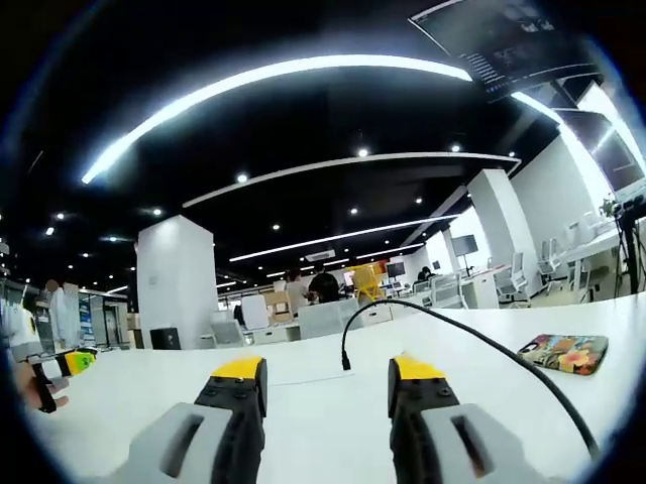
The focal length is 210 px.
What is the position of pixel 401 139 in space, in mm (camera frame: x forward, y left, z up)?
(2685, -1112, 1739)

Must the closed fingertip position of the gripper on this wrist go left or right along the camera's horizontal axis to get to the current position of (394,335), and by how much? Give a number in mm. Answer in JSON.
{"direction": "right", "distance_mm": 214}

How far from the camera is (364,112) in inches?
85.02

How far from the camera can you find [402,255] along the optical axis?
19.112 ft

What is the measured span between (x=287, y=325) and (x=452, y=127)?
3.646m

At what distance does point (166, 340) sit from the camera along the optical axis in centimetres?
190.0

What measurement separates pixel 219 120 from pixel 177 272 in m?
2.049

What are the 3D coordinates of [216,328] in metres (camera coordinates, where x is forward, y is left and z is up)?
(2.250, 1.341, -0.879)

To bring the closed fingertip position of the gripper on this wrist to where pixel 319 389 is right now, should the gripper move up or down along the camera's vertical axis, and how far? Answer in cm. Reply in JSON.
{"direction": "down", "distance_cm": 18.5}

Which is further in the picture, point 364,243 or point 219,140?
point 364,243

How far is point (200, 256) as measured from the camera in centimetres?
303.6

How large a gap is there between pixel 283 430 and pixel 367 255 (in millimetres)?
5566

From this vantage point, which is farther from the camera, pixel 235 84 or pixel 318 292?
pixel 318 292

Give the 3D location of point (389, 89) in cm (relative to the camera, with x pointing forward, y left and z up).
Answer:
(180.2, -71.7, 191.7)

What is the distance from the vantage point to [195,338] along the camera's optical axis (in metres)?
2.378

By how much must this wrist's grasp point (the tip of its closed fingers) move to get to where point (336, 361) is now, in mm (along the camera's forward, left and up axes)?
(371, -15, -214)

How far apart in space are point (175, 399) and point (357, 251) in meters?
5.506

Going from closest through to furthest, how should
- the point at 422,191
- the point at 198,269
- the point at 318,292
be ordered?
the point at 198,269 < the point at 318,292 < the point at 422,191

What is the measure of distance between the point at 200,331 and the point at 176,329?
0.436 meters

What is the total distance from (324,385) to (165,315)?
9.851 ft

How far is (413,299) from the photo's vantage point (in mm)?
2330

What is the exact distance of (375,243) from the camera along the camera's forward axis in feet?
18.393

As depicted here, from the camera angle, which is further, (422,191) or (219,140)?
(422,191)

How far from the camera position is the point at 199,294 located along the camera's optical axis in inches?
109.69

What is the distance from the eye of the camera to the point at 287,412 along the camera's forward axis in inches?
9.83

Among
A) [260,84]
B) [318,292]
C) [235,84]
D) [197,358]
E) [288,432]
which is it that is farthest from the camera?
[318,292]

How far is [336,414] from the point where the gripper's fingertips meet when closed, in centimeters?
18.6
